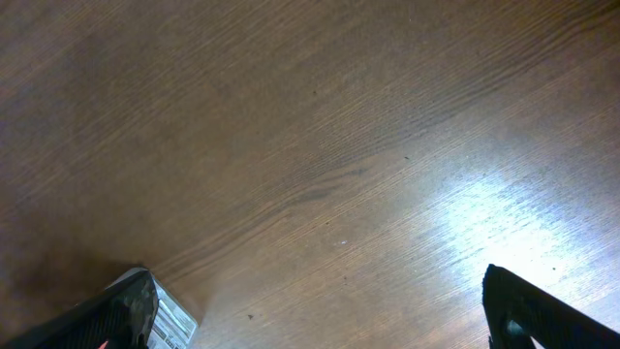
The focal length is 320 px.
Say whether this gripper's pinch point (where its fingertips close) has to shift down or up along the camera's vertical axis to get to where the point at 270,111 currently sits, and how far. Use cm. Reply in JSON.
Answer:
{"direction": "up", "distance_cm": 10.0}

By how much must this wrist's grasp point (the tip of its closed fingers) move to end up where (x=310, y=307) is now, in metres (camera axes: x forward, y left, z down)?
(0.284, -0.004, 0.127)

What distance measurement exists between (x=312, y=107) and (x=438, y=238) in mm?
206

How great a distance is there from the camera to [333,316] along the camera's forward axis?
0.380 meters

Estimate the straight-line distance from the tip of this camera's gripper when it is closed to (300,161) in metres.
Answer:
0.252

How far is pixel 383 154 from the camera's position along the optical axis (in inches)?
13.33

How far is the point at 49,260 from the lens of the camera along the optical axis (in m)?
0.372

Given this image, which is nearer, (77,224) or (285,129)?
(285,129)

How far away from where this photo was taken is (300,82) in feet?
1.068

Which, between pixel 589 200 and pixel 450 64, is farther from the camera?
pixel 589 200

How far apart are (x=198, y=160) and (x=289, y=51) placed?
15.1 cm

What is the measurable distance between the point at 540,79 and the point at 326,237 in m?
0.278

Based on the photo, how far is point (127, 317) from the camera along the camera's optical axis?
3.06 inches

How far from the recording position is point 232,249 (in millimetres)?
365

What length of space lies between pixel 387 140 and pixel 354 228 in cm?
10.5

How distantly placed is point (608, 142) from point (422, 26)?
237mm

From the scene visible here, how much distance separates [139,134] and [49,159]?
0.108 meters

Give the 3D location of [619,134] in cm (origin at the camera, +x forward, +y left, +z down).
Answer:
(33.1, -33.1, -4.1)

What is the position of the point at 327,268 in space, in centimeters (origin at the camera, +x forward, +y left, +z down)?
(36.7, -2.4, 11.1)

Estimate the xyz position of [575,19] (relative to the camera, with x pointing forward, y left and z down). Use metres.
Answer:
(0.309, -0.266, -0.152)

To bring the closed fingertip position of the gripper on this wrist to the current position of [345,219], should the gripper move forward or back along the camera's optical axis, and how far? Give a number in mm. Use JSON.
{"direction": "forward", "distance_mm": 260}

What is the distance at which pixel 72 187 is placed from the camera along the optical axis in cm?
35.3

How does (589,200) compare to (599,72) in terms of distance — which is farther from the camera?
(589,200)

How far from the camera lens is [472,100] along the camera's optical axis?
1.069 feet

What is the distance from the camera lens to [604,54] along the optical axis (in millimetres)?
315
